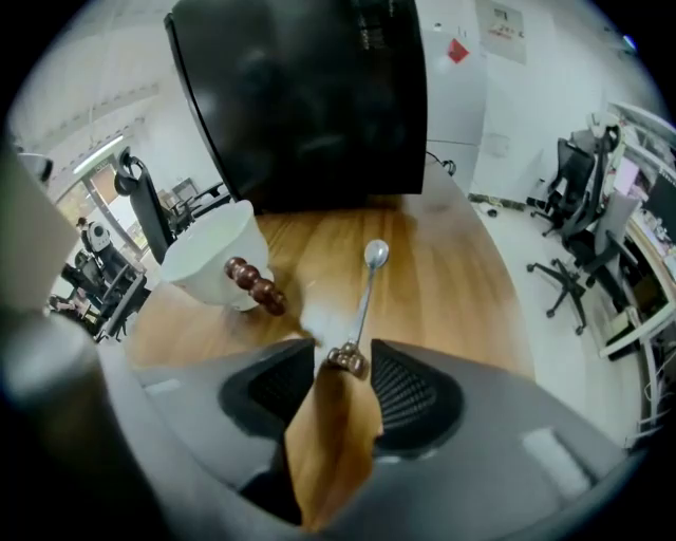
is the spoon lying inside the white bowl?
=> No, the spoon is on the table to the right of the bowl.
What's the distance from my viewpoint to the counter at (445,284)? I need it in inches. Tell me briefly.
=> About 5.4 in.
Is pixel (409,274) more distant from the camera than 3.3 in?
=> Yes.
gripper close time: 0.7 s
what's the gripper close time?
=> The gripper close time is 0.7 s.
Distance of pixel (354,375) from camera < 6 in?
=> Yes.
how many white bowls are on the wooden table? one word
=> One
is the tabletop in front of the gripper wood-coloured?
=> Yes, the tabletop has a brown wood look.
